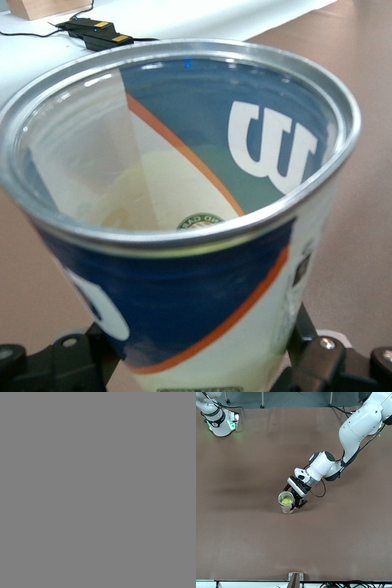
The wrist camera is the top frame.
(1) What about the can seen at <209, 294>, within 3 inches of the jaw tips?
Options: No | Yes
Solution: No
